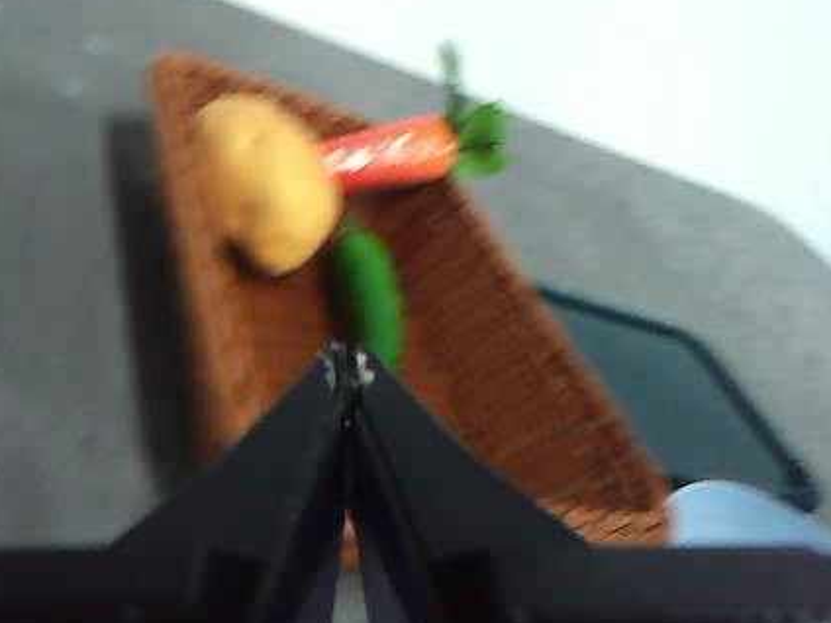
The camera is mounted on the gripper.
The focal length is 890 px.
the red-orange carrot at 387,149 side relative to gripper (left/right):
Right
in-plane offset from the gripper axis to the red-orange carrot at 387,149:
Right by 0.9in / down by 3.1in
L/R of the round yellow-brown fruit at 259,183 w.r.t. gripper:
Left
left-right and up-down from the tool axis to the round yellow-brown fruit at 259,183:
Left by 1.6in / down by 2.5in
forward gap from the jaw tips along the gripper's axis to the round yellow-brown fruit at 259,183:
10.6in
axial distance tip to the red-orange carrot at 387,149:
14.3in
